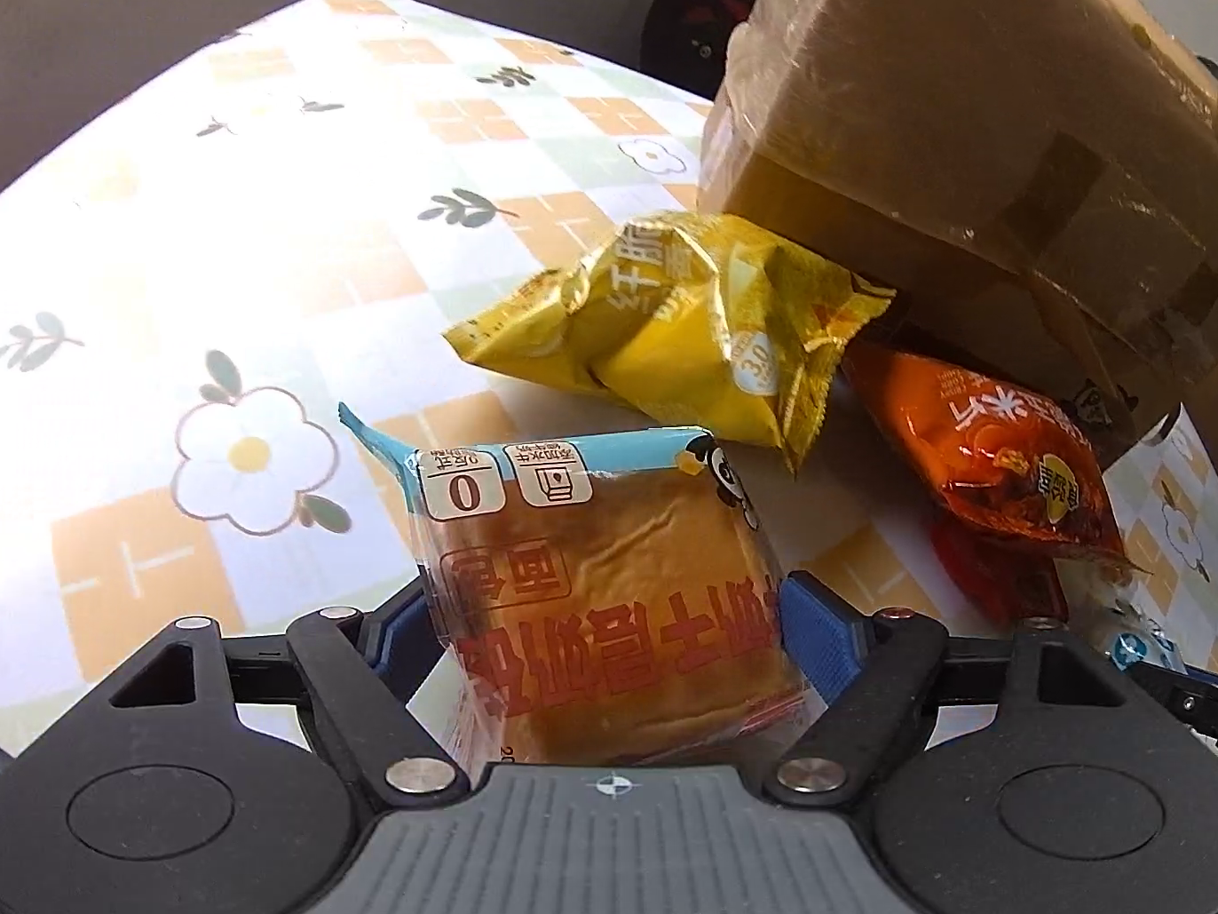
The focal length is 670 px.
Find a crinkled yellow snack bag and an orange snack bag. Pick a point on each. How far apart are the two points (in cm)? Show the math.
Crinkled yellow snack bag: pixel (709, 321), depth ~ 19.4 cm
Orange snack bag: pixel (995, 449), depth ~ 20.6 cm
Offset in the image plane ~ 11.2 cm
Depth offset = 20.6 - 19.4 = 1.2 cm
Distance = sqrt(offset in the image plane**2 + depth offset**2) = sqrt(11.2**2 + 1.2**2) = 11.3 cm
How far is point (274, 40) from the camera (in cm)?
36.4
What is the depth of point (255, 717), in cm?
13.9
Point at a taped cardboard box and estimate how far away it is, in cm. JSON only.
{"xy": [951, 105], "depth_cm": 20.9}
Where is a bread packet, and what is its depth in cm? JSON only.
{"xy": [601, 577], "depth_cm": 12.5}
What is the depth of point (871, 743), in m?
0.07
